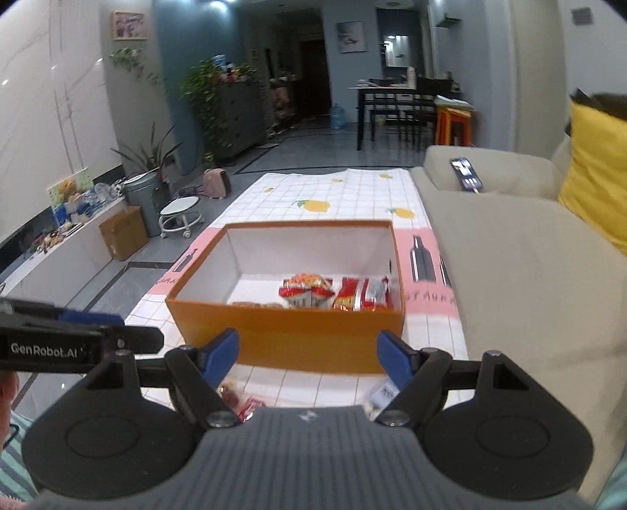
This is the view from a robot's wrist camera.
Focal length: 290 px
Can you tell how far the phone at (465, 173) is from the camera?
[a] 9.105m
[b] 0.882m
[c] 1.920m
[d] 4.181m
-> [b] 0.882m
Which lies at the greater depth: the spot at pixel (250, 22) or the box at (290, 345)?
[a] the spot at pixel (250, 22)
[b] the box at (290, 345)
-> [a] the spot at pixel (250, 22)
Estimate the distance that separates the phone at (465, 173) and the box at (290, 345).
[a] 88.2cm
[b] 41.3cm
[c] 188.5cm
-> [a] 88.2cm
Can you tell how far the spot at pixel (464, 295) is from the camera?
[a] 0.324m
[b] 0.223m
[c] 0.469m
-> [c] 0.469m
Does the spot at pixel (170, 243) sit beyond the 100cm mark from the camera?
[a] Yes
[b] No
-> [a] Yes
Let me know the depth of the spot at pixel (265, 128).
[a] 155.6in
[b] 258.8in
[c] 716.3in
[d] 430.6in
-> [a] 155.6in
